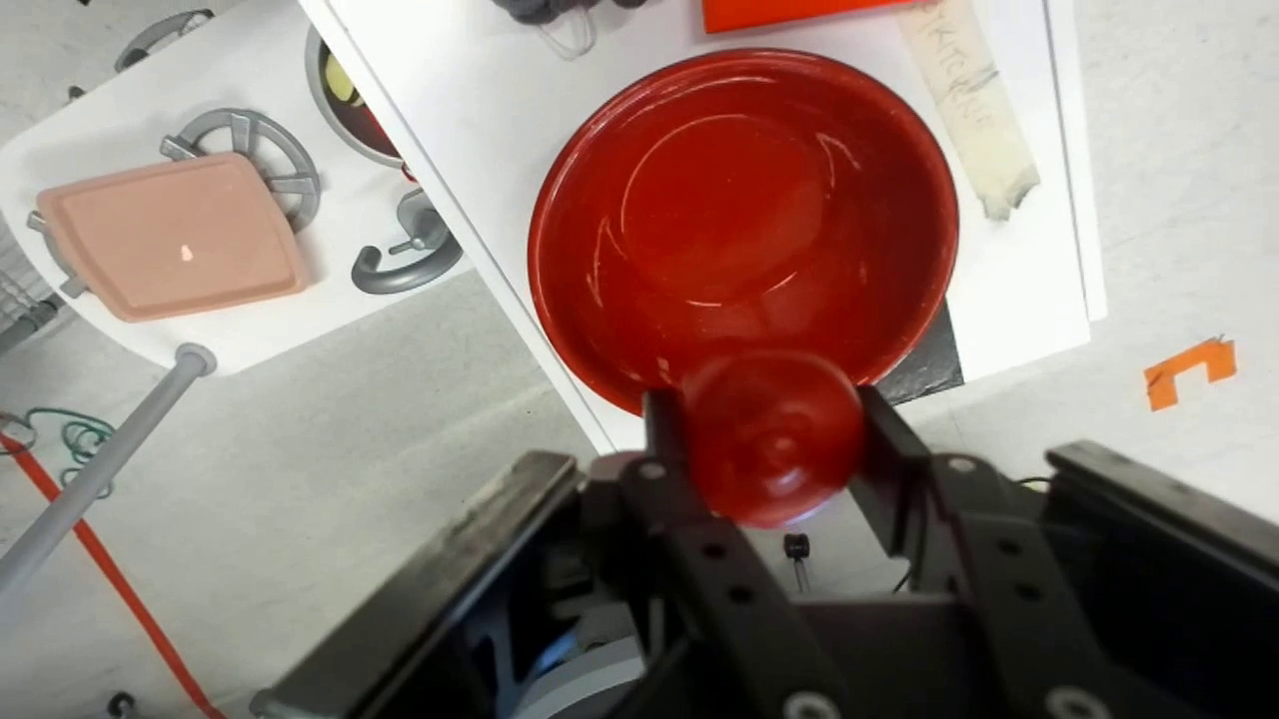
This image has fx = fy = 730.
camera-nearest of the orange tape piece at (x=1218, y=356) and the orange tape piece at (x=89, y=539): orange tape piece at (x=1218, y=356)
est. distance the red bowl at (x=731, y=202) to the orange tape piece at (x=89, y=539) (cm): 193.3
